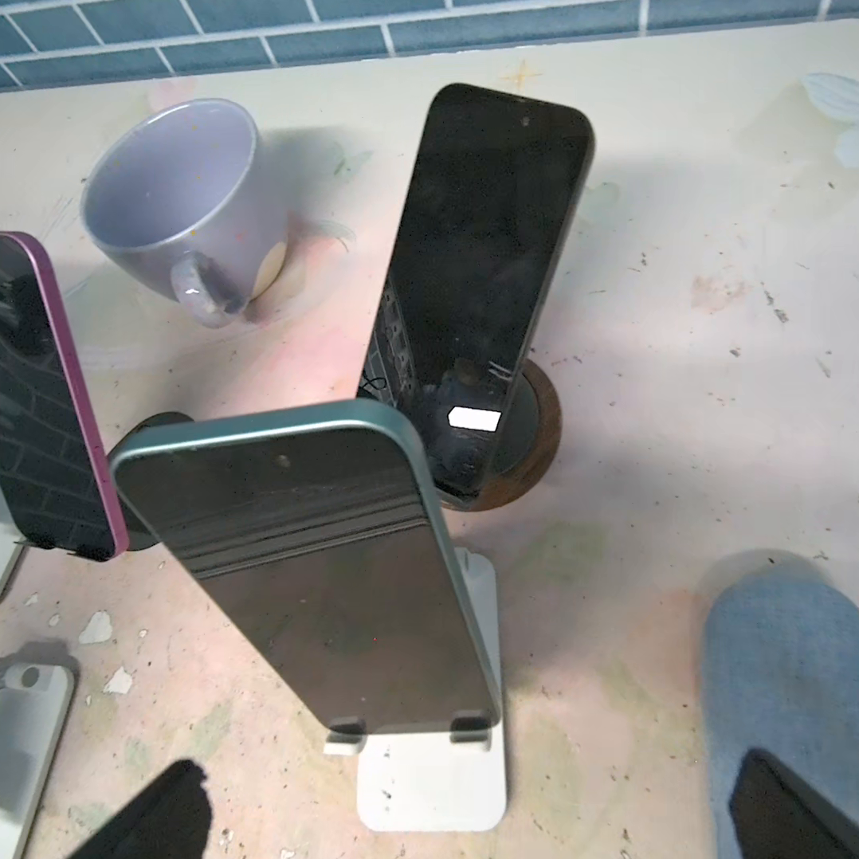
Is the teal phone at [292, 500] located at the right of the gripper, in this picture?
Nope
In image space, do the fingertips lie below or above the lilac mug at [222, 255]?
Below
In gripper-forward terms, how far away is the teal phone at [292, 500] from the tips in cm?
4.7
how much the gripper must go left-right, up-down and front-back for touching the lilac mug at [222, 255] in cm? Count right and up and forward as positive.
-13.7, 5.3, 27.9
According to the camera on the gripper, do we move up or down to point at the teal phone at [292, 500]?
up
